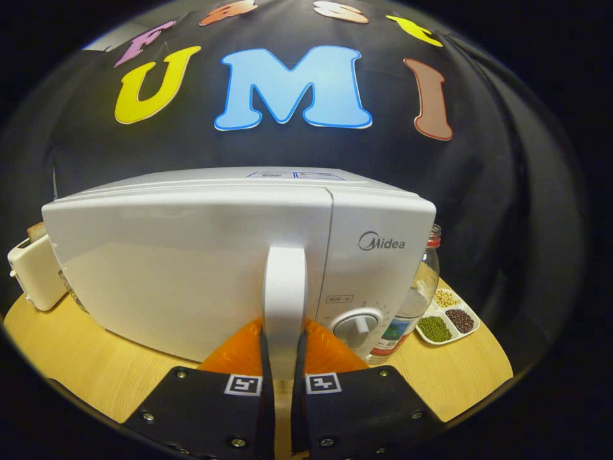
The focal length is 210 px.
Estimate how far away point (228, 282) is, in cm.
12.6
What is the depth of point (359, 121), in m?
0.354
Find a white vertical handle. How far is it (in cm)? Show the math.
Location: (285, 273)
Edge pixels: (263, 312), (305, 315)
Size in the image = sqrt((305 - 263)^2 + (315 - 312)^2) = 42 px
True size: about 2.1 cm
Depth = focal length * true size / size in the image = 210 * 2.1 / 42 = 10.5 cm
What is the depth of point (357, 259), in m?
0.115
